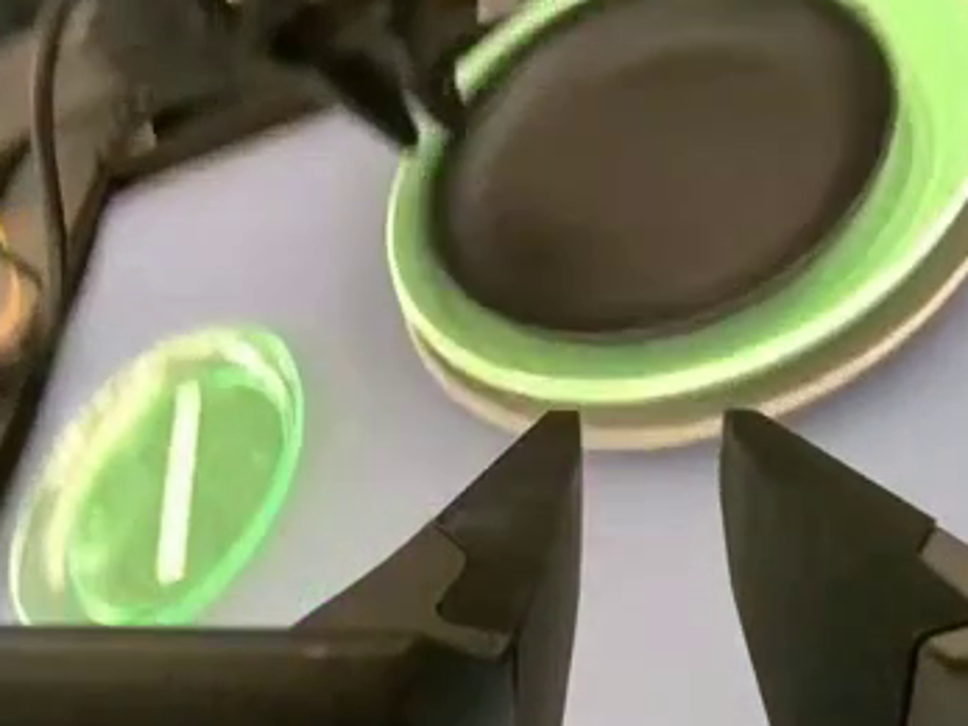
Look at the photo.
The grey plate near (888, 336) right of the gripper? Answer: Yes.
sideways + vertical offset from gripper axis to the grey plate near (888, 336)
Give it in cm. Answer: 9.3 centimeters to the right, 5.7 centimeters down.
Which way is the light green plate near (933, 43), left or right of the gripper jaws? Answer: Right.
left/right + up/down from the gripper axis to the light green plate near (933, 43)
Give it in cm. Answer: 12.7 centimeters to the right, 2.7 centimeters up.
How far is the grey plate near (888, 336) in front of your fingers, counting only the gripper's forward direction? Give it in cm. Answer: 16.9 centimeters.
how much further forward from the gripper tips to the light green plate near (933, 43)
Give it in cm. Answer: 25.1 centimeters.
